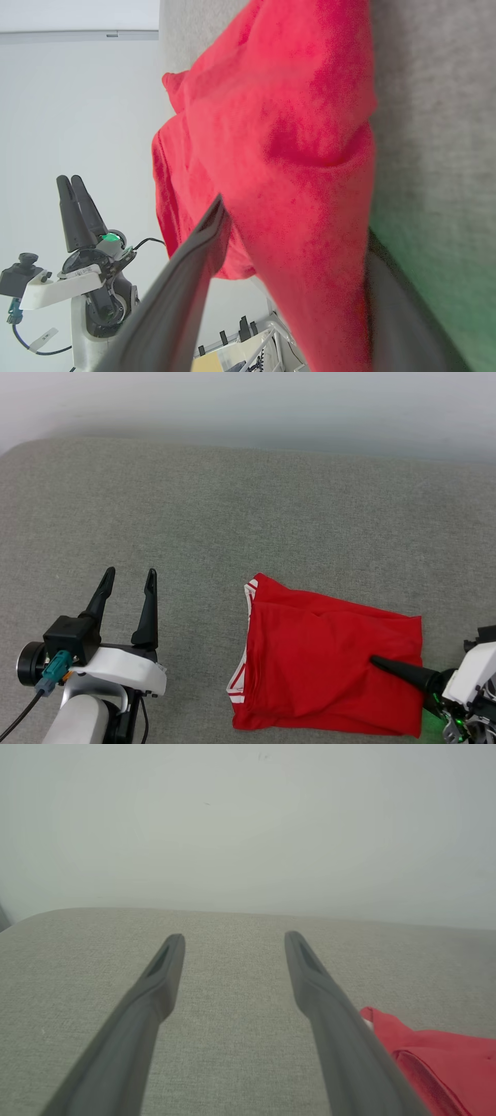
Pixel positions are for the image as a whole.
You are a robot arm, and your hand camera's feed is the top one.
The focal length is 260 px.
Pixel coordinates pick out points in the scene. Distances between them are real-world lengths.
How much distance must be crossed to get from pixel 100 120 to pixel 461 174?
0.927m

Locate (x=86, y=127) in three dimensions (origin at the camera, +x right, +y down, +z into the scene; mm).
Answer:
(-479, -176, 799)

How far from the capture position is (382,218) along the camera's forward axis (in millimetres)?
83

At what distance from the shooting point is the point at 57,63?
76.9 cm

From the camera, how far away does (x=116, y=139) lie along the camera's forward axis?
0.821m

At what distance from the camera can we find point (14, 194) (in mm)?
736

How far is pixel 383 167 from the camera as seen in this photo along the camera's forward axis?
0.076m

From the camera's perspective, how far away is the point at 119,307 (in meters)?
0.303

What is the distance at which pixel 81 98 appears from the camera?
0.797 meters

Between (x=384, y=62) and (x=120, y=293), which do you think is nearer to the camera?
(x=384, y=62)

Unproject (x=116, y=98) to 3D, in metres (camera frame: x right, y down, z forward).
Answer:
(-0.411, -0.273, 0.827)

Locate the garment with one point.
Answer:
[284,129]

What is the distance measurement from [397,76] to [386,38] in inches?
0.41

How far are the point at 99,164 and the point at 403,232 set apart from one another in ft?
2.913

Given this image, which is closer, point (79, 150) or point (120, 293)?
point (120, 293)

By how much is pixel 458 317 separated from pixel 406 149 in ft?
0.177

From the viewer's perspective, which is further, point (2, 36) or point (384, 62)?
point (2, 36)

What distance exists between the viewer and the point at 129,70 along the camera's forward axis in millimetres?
833
